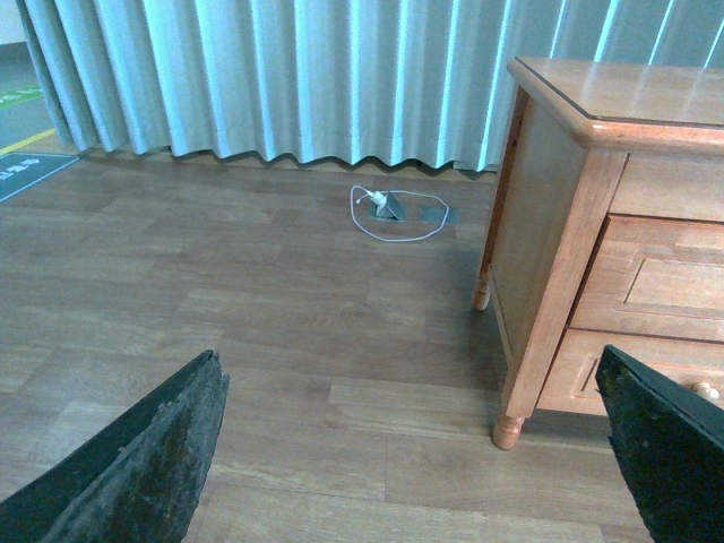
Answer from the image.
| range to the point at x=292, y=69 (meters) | 1.57 |
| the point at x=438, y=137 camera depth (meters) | 1.68 |
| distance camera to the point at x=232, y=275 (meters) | 1.11 |
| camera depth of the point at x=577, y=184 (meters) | 0.44 |
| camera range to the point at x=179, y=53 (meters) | 1.58 |
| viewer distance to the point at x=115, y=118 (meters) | 1.75 |
